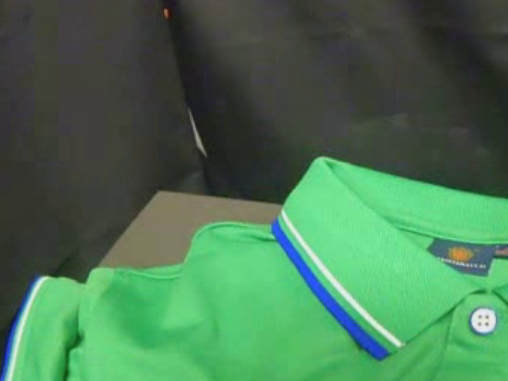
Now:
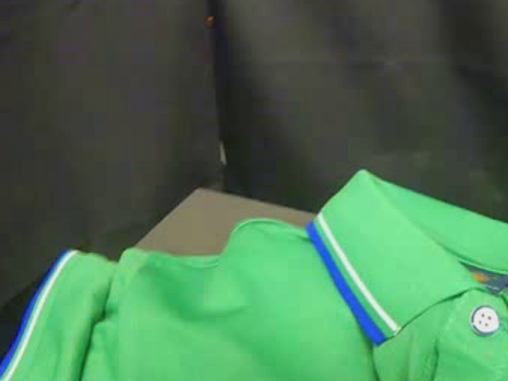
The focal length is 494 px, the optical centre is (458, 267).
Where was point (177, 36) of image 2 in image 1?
[134, 34]
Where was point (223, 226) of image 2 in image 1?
[185, 233]
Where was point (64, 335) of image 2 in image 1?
[42, 364]
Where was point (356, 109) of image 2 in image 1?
[326, 81]
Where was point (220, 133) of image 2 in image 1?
[194, 122]
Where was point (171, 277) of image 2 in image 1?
[134, 295]
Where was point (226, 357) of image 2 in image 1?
[207, 369]
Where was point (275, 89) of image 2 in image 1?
[241, 72]
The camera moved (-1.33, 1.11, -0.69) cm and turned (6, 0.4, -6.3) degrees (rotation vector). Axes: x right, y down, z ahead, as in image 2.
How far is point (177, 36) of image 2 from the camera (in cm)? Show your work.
In image 1: (134, 34)
Lens distortion: too large to triangulate
Depth by eye ≈ 50.9 cm
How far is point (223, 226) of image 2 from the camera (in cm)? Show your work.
In image 1: (185, 233)
Lens distortion: too large to triangulate
Depth by eye ≈ 24.7 cm
